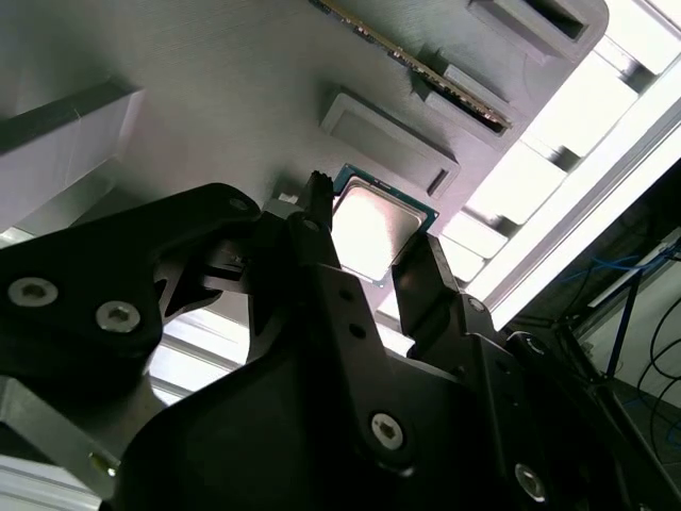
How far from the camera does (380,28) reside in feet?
0.508

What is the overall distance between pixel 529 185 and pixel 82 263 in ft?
0.600

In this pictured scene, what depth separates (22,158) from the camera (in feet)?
0.370

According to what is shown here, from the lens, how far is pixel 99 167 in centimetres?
18.6

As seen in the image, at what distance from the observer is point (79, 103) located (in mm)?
139

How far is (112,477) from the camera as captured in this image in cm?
6.1

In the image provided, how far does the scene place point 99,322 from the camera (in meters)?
0.067

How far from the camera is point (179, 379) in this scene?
268 mm

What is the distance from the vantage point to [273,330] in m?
0.099

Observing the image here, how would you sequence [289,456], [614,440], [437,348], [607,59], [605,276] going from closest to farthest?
[289,456]
[614,440]
[437,348]
[607,59]
[605,276]

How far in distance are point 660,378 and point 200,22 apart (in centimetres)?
162.4

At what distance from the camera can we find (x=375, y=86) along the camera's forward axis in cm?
16.6

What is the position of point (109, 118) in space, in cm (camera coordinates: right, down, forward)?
(-8.6, -5.0, 15.6)

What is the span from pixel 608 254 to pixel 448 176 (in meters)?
1.263

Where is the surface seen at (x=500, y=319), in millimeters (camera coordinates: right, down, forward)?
(91, 38, 236)

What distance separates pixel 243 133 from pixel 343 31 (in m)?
0.057

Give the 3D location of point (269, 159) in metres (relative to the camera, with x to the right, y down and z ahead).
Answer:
(-0.030, -0.040, 0.182)

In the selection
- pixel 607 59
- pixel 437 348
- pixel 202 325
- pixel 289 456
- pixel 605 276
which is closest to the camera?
pixel 289 456

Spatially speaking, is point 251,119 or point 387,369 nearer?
point 387,369

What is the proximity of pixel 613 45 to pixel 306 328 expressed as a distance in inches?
6.60

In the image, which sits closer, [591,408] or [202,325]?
[591,408]

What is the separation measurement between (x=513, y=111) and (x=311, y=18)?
81mm

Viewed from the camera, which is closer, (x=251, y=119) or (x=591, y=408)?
(x=591, y=408)
